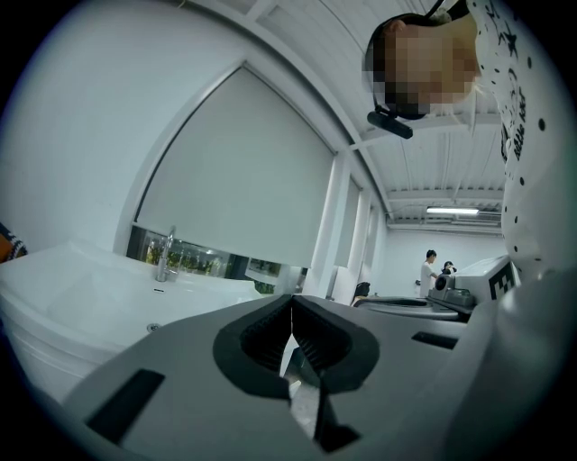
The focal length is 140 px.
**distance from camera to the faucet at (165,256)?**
448 millimeters

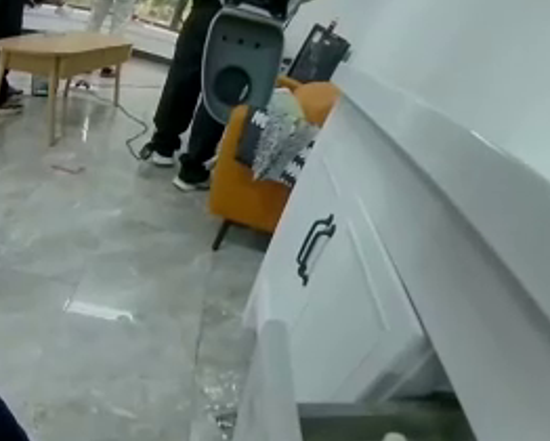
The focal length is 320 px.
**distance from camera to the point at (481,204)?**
165 millimeters

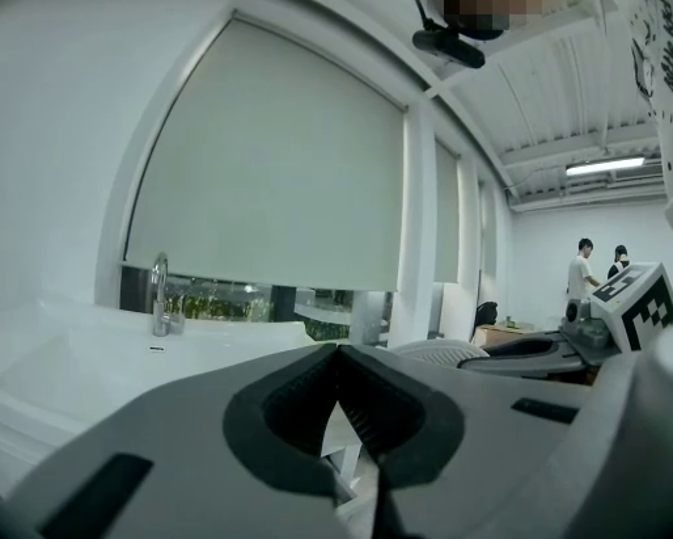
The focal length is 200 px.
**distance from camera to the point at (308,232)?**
981 millimeters

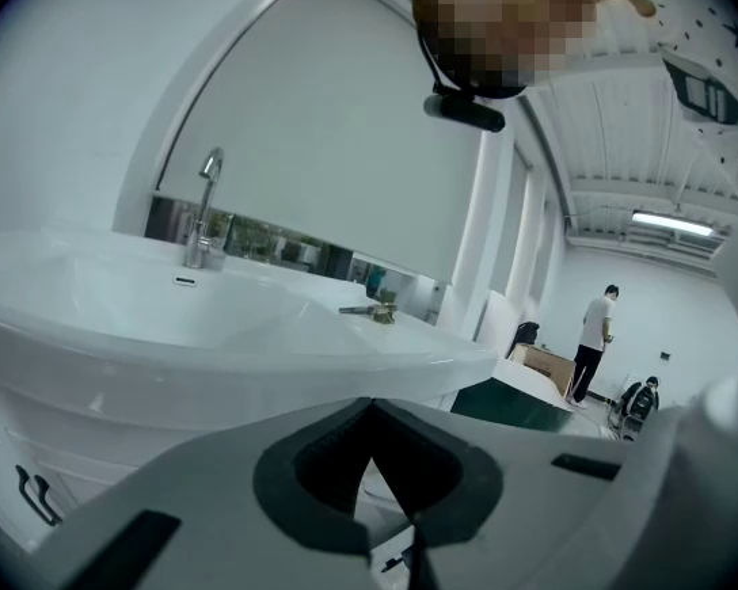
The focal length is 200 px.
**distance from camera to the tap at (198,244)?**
377 millimeters

